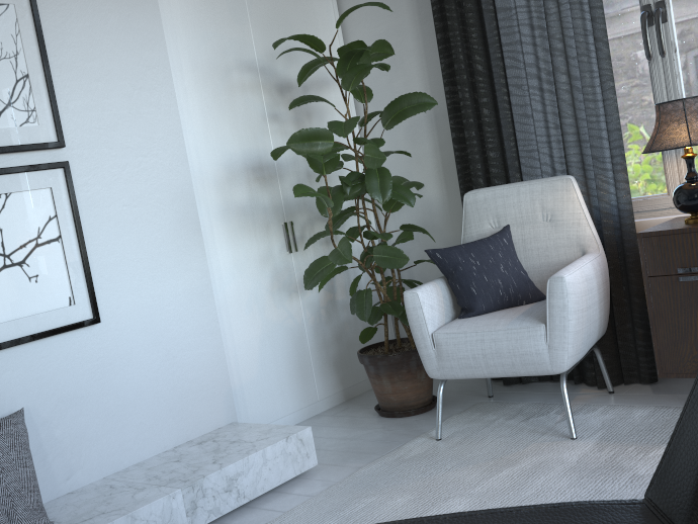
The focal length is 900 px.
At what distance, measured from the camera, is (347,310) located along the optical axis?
3.98 meters

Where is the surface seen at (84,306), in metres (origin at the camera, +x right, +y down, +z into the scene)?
(-0.83, 0.14, 2.79)

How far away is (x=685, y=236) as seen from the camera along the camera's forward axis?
9.30ft

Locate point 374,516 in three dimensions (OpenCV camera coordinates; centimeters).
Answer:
(7, 71, 251)

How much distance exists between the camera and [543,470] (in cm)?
264

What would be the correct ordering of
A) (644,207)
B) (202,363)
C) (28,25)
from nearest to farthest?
(28,25) < (202,363) < (644,207)

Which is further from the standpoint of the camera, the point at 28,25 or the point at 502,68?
the point at 502,68

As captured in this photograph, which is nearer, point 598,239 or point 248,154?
point 598,239

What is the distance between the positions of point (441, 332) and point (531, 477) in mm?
641

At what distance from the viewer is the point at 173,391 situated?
306 centimetres

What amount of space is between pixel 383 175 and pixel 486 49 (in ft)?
2.36

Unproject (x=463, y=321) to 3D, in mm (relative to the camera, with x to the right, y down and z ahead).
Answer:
(395, 204, 3109)

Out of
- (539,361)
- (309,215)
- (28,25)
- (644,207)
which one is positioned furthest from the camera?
(309,215)

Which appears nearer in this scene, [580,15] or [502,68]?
[580,15]

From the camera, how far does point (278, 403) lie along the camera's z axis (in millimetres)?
3596

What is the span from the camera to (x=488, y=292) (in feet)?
10.3

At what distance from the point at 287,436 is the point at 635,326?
1.37 meters

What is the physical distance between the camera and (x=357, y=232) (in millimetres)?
3728

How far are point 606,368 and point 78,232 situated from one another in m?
1.94

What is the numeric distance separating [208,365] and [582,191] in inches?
59.6

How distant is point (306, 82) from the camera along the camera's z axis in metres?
3.89

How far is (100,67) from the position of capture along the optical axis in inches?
116

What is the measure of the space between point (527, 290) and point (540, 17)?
102 cm
